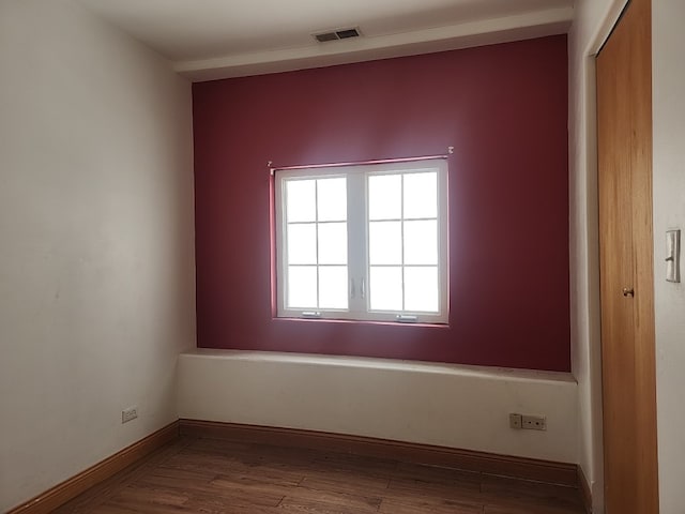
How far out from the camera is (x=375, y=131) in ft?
9.91

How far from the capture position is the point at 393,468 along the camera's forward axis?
2709 mm

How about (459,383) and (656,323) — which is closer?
(656,323)

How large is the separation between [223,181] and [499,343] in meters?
2.24

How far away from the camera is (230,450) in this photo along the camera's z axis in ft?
9.82

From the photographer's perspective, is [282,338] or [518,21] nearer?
[518,21]

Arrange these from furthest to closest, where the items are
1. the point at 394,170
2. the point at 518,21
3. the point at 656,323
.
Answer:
the point at 394,170 → the point at 518,21 → the point at 656,323

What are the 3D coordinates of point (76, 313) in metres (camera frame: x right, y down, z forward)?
(-1.44, 0.31, 2.46)

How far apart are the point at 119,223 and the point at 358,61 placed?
1.86m

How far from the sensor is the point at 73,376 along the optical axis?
95.7 inches

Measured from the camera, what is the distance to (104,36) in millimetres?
2654

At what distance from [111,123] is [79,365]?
1.41m

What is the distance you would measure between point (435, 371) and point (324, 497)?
3.10 ft

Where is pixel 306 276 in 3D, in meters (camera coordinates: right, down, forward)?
(-0.26, 0.14, 3.30)

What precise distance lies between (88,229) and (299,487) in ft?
6.09

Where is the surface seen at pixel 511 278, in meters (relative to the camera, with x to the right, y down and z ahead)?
(1.04, 0.14, 2.79)

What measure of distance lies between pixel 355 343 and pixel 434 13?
209cm

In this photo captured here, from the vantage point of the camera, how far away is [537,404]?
2547mm

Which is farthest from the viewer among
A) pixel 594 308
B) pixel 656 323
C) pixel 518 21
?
pixel 518 21

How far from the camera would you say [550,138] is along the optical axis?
271 centimetres

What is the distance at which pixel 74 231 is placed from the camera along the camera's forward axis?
2443 mm

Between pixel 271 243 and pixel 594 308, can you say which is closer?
pixel 594 308

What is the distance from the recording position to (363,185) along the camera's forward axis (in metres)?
3.11
